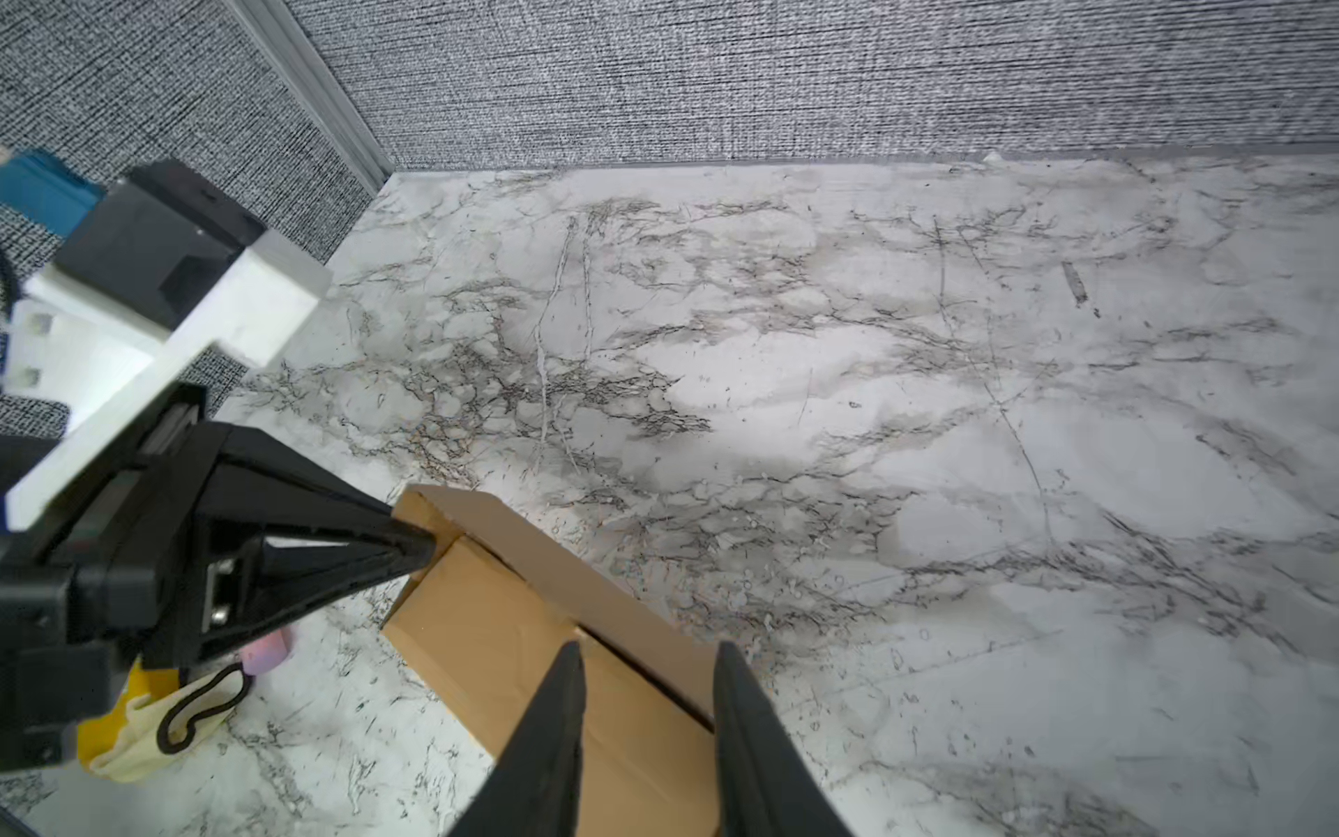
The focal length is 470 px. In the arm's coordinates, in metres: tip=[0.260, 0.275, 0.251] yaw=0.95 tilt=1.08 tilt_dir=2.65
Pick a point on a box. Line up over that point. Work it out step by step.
Box: at (504, 597)
Going straight down, the gripper lands at: (696, 694)
Gap right in the picture ≈ -0.078 m
Gap up in the picture ≈ 0.034 m
Picture right, in the arm's axes = (cos(yaw), sin(yaw)) = (cos(0.95), sin(0.95)) = (0.582, 0.813)
Picture up, in the arm's axes = (-sin(yaw), cos(yaw)) = (-0.813, 0.582)
Move = gap right × picture right + gap up × picture up = -0.078 × (0.582, 0.813) + 0.034 × (-0.813, 0.582) = (-0.073, -0.044) m
Target = tip + move = (0.260, 0.275) + (-0.073, -0.044) = (0.187, 0.231) m
Distance to move = √((-0.073)² + (-0.044)²) = 0.085 m
Lined up before moving (within 0.02 m)? 0.085 ≥ 0.02, so no
